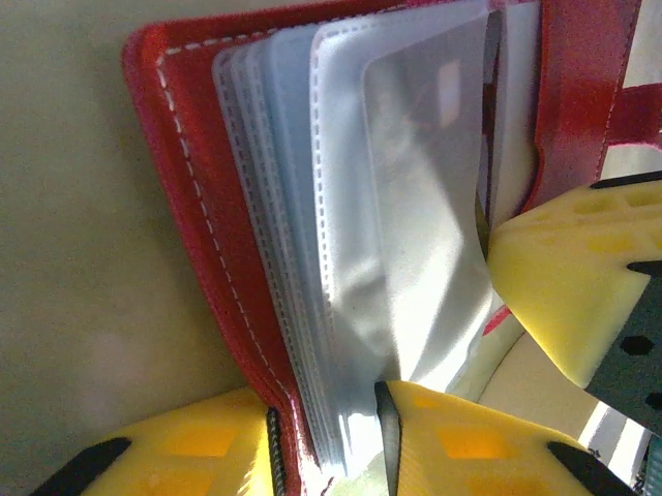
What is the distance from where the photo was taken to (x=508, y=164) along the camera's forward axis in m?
0.12

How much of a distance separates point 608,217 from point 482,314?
4.4cm

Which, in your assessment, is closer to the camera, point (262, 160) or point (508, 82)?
point (262, 160)

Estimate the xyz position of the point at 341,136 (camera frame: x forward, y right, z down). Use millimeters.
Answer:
(66, 2, -18)

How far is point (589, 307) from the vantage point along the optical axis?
0.305 feet

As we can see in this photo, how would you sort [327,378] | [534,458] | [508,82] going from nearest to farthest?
1. [534,458]
2. [327,378]
3. [508,82]

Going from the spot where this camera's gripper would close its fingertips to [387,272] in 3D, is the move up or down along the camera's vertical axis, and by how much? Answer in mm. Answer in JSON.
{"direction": "up", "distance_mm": 25}

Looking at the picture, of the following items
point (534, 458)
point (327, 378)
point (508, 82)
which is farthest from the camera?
point (508, 82)

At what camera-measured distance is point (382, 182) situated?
3.04 inches

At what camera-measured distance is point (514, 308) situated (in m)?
0.11

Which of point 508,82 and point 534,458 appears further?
point 508,82

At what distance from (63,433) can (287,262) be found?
4.4cm

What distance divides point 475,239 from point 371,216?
0.149ft

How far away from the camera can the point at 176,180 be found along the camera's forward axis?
6.0 centimetres

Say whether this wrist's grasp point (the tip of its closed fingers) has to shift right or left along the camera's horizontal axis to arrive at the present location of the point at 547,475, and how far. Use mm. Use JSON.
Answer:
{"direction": "right", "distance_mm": 29}

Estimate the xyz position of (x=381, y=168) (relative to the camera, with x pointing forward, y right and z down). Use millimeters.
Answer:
(76, 9, -15)

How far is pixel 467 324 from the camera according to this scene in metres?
0.12

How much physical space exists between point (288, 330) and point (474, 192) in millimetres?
61

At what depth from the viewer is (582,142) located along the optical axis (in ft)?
0.52

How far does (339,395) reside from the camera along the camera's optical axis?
0.284 feet

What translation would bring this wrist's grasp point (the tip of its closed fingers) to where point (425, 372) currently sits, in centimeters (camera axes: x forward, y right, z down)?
(1.8, 2.5, 0.5)

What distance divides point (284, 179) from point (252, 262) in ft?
0.05

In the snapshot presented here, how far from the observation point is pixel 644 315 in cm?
8.7

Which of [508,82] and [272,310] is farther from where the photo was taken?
[508,82]

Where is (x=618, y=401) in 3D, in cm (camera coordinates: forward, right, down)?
(10.0, 7.1, 3.8)

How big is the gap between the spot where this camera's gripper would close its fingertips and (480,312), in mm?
55

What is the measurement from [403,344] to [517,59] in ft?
0.27
